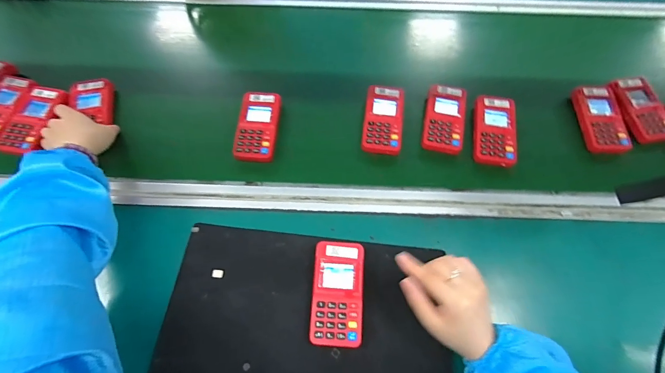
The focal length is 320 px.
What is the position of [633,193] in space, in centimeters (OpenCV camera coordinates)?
(34.9, 0.8, 37.2)

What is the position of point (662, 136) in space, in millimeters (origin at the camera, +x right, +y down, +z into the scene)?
(531, -81, 519)

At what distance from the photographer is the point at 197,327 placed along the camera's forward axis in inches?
15.95

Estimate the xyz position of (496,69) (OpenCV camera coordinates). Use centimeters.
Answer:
(78.2, -55.9, 153.5)

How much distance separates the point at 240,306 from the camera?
419mm

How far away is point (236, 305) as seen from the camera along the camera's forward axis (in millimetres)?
419

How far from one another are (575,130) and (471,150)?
0.18 meters

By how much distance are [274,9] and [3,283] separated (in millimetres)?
665

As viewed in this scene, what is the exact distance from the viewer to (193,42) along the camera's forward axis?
0.88 meters

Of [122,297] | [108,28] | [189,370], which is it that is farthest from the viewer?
[108,28]

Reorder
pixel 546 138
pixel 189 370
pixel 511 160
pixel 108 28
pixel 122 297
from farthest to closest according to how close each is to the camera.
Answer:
pixel 108 28 → pixel 546 138 → pixel 511 160 → pixel 122 297 → pixel 189 370

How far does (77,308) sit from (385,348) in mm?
319

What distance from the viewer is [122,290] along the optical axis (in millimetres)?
440

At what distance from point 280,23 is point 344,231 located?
53.5 cm

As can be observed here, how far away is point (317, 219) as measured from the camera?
46.5 cm

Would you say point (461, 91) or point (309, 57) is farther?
point (309, 57)

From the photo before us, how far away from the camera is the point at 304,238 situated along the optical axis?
1.471ft

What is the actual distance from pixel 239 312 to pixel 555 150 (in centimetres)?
56.7

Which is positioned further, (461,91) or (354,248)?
(461,91)

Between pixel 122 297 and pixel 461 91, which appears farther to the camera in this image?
pixel 461 91

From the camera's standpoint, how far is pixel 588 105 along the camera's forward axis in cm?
53.2

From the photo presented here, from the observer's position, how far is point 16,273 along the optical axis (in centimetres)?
27.4

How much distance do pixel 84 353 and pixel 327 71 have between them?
767 mm
